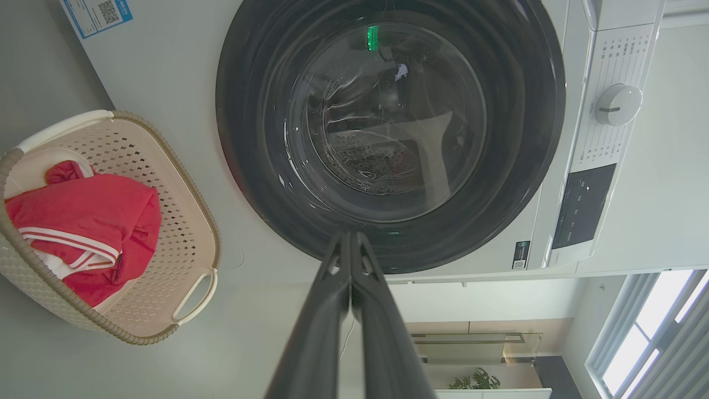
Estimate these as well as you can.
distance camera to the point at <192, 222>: 448 mm
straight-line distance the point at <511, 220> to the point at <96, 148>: 579 mm
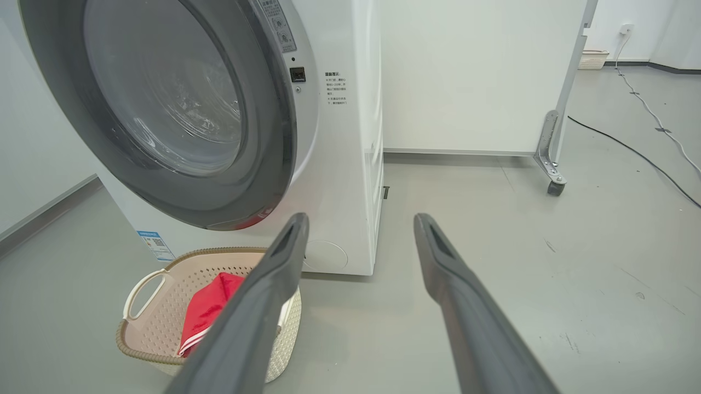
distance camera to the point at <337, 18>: 324 mm
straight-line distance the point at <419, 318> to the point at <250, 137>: 461 mm
